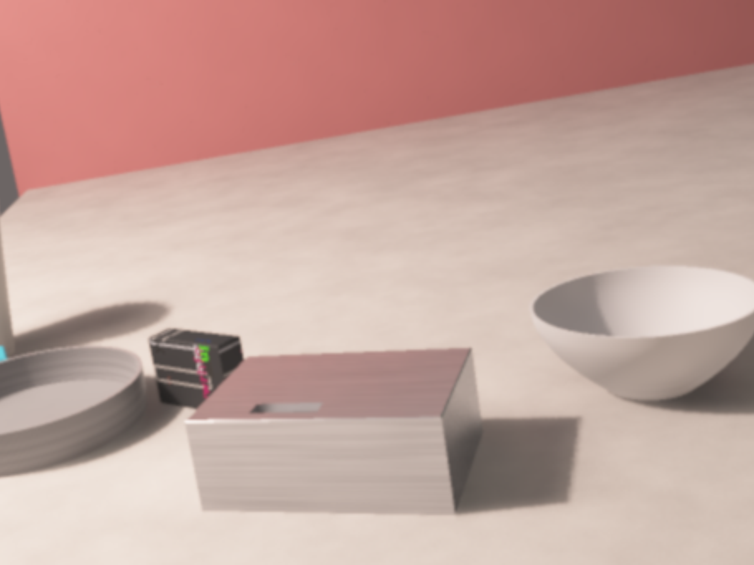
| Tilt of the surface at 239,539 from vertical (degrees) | 90 |
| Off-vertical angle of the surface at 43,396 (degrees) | 90 |
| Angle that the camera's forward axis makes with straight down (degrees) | 74 |
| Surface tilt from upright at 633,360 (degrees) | 26 |
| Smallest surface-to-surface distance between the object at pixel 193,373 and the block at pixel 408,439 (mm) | 31 |
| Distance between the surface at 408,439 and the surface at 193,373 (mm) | 164 |
